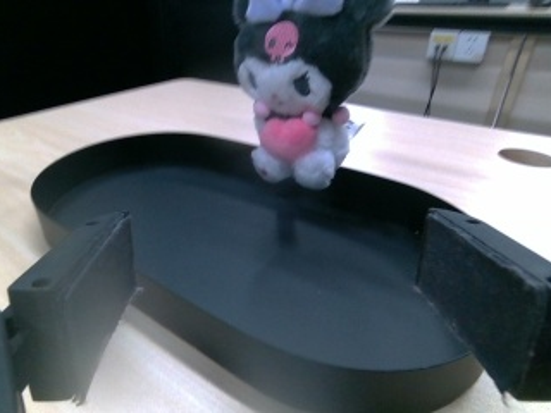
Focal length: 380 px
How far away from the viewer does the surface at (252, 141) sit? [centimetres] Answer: 40.7
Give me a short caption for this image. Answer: A black and white plush toy with a pink heart above a dark oval tray, seen between two gripper fingers.
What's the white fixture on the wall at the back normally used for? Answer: plugging in electrical devices
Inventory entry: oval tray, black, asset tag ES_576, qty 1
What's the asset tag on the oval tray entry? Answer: The asset tag is ES_576.
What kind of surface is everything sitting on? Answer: a light wood-look tabletop
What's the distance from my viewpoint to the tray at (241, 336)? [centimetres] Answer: 14.1
